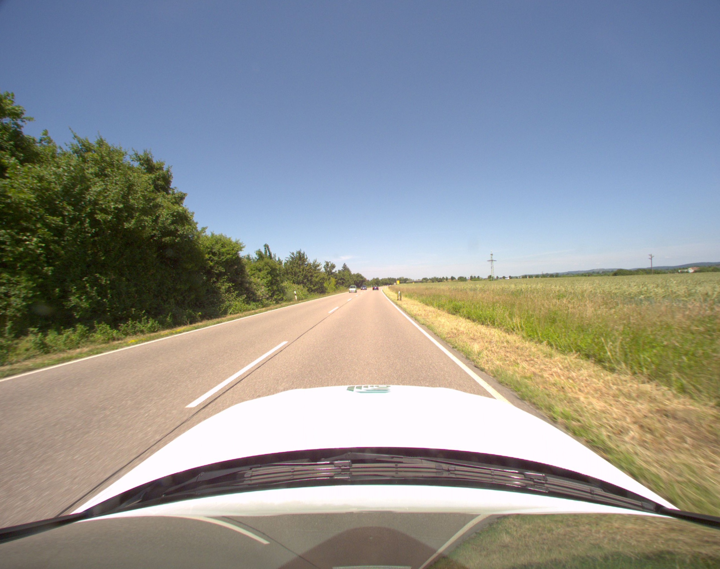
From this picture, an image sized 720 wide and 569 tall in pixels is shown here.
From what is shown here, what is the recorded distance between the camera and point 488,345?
20.1 ft

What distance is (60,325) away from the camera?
873 centimetres

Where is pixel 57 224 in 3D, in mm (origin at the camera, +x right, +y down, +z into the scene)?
(-9601, -1811, 8423)

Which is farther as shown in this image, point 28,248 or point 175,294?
point 175,294

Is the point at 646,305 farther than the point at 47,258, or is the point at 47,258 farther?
the point at 47,258

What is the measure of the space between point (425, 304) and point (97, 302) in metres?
17.5

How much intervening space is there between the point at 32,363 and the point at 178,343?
263 centimetres

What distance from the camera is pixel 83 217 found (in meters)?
8.88

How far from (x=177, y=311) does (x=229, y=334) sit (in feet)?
18.0

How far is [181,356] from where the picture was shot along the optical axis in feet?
19.7

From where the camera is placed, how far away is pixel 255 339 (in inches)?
310

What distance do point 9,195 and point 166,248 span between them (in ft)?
21.0

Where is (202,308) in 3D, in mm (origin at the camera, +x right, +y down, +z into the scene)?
(-9594, 1518, 15935)

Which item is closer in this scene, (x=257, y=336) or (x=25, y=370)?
(x=25, y=370)

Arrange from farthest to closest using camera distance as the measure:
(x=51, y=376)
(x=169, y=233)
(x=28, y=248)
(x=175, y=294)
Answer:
(x=175, y=294) → (x=169, y=233) → (x=28, y=248) → (x=51, y=376)

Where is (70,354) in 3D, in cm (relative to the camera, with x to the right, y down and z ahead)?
(-722, 173, 661)

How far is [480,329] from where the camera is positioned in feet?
27.8

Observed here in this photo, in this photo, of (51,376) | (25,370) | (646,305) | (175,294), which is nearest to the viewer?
(51,376)

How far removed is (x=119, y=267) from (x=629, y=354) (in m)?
15.3

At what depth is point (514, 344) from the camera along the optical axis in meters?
6.40

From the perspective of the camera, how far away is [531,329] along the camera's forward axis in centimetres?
721

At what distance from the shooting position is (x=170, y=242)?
38.3 feet

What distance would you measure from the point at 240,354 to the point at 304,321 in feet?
17.9
